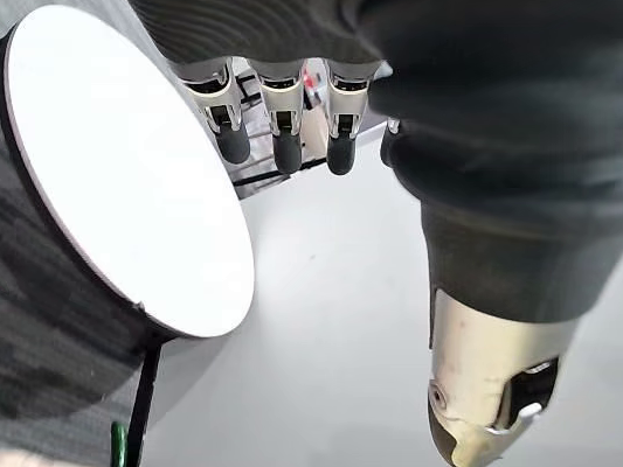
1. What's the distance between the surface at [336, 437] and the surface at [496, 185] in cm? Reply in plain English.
roughly 62.7 cm
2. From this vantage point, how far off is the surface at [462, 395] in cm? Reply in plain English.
Approximately 7.9 cm.
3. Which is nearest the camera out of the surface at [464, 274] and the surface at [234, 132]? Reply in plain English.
The surface at [464, 274] is closer.
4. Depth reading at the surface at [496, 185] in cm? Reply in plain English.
5.7 cm, roughly.
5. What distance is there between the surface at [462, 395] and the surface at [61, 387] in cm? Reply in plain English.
Around 89.4 cm.
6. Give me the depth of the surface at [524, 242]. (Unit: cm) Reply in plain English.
Depth: 5.8 cm.
